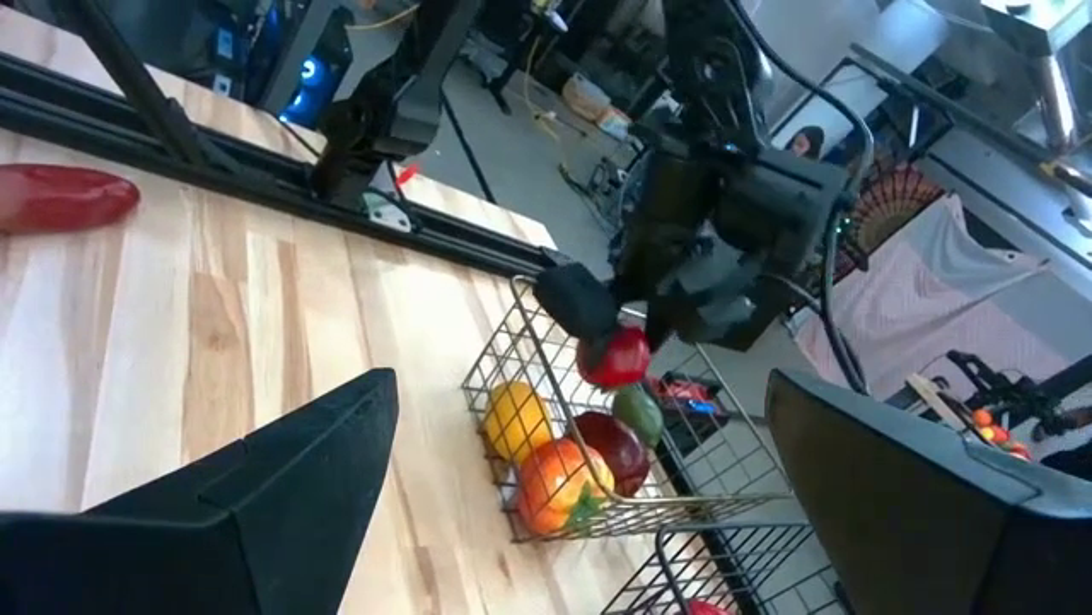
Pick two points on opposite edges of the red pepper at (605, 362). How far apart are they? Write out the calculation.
Real span ~ 6.2 cm
Endpoints: (579, 371), (647, 348)
Apparent span = sqrt((647 - 579)**2 + (371 - 348)**2) = 72 px
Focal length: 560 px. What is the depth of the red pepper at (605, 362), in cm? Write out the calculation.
Depth = focal length * real span / apparent span = 560 * 6.2 / 72 = 48.2 cm
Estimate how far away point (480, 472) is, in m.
0.471
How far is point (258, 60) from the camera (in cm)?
172.7
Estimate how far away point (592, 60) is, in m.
5.019
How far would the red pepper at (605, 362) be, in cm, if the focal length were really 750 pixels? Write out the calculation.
Depth = focal length * real span / apparent span = 750 * 6.2 / 72 = 64.6 cm
